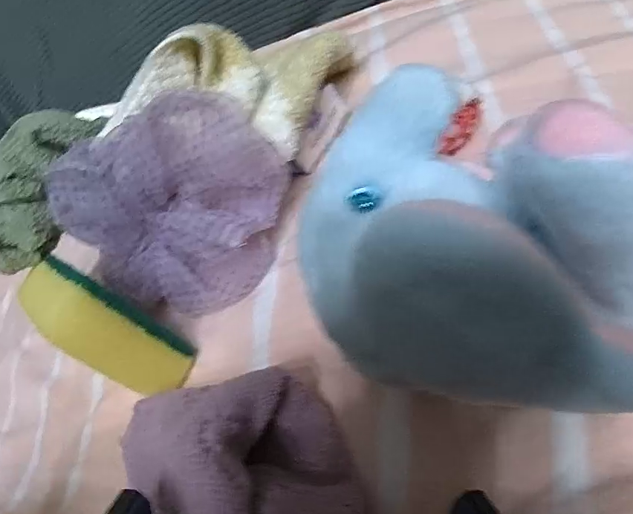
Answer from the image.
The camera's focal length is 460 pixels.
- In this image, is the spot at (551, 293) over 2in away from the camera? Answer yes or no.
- yes
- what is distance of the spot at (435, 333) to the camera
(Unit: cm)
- ~8.3cm
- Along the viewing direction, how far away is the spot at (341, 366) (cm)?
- ~15.1cm
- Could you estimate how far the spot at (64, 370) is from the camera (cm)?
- ~23.6cm
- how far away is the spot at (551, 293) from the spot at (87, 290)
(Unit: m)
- ~0.154m
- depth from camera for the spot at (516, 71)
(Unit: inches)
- ~8.2in
